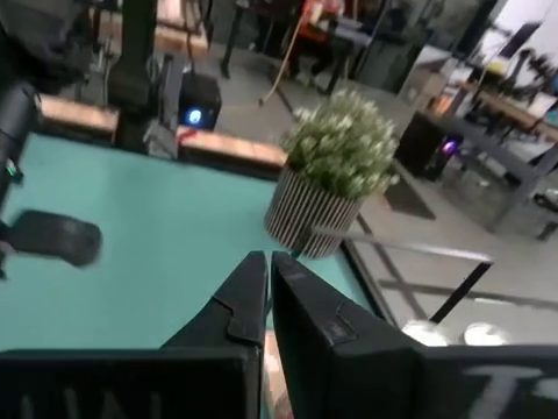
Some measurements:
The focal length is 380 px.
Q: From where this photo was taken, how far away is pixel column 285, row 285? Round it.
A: 9 cm
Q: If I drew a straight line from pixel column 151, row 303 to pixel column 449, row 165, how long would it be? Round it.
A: 346 cm
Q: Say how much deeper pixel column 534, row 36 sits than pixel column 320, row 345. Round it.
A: 366 cm
